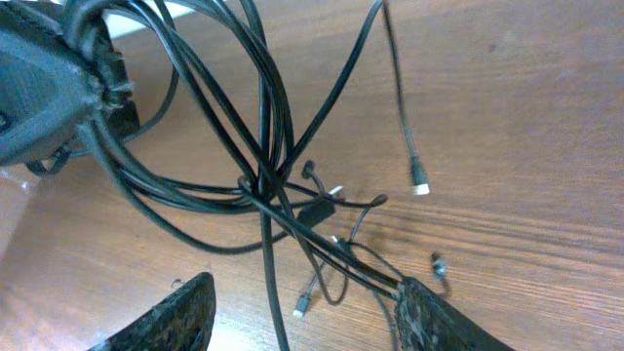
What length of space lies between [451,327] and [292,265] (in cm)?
29.0

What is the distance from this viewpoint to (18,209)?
0.705 meters

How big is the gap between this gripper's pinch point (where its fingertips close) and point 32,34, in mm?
131

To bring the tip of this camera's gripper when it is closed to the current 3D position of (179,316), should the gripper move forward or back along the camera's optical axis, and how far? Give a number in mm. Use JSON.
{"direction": "back", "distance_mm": 25}

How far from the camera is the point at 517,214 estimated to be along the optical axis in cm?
26.2

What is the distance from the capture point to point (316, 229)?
344 mm

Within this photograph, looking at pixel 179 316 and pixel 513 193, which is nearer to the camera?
pixel 179 316

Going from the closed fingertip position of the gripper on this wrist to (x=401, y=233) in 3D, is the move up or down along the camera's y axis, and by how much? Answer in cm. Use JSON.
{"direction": "down", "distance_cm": 2.1}

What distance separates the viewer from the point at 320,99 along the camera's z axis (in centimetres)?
41.1

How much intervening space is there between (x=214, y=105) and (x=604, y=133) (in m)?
0.476

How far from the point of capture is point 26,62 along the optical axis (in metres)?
0.110

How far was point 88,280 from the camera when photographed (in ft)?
1.634

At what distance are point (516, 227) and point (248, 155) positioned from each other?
0.317 m

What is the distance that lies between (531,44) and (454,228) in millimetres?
200

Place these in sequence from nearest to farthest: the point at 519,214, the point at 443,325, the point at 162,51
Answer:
the point at 443,325
the point at 519,214
the point at 162,51

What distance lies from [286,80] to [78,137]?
352mm

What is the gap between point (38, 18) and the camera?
127 mm

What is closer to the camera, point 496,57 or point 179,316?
point 179,316

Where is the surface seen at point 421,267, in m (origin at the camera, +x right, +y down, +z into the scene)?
(0.100, 0.083, 0.281)

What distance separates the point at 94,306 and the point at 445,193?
0.511m

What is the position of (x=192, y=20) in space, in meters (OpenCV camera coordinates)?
(-0.243, -0.320, 0.656)

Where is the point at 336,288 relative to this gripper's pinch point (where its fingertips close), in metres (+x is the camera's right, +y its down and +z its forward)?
(0.027, 0.077, 0.215)

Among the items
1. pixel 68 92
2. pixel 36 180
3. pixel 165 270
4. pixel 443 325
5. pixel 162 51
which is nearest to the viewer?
pixel 443 325

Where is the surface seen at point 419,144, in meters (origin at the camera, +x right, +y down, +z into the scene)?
(0.114, -0.030, 0.325)

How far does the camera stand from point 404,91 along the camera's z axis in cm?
35.7

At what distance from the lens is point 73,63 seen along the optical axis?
0.345ft

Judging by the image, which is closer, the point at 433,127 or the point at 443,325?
the point at 443,325
